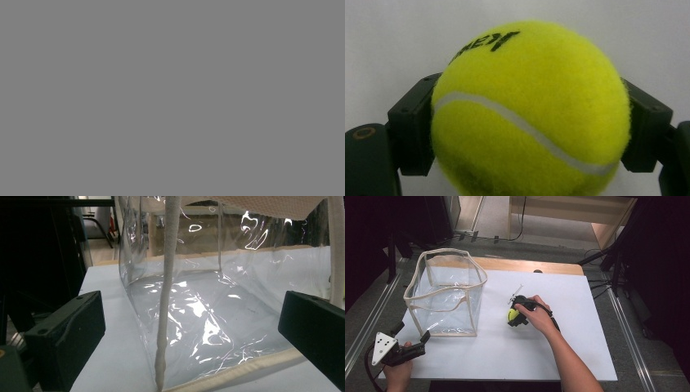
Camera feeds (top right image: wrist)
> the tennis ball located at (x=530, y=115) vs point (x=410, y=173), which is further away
point (x=410, y=173)
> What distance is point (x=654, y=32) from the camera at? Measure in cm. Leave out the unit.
11.3
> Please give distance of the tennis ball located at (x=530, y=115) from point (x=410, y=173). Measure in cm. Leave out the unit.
5.4
